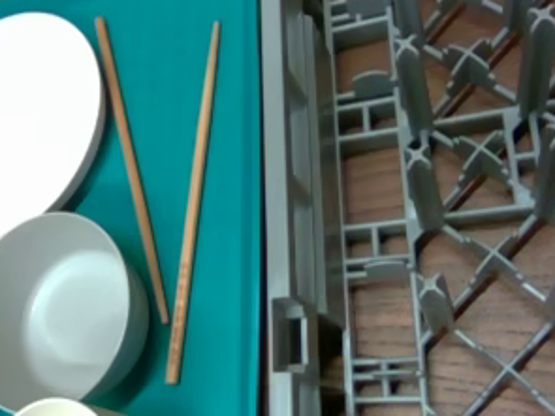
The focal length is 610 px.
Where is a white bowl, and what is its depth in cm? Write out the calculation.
Pixel: (57, 298)
Edges: (8, 233), (89, 395)
Span in the image = √((89 − 8)² + (395 − 233)²) = 181 px
Real span ≈ 11.2 cm
Depth = focal length × real span ÷ span in the image = 610 × 11.2 ÷ 181 = 37.7 cm
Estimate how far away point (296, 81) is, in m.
0.290
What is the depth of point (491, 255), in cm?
27.9
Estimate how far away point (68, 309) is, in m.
0.398
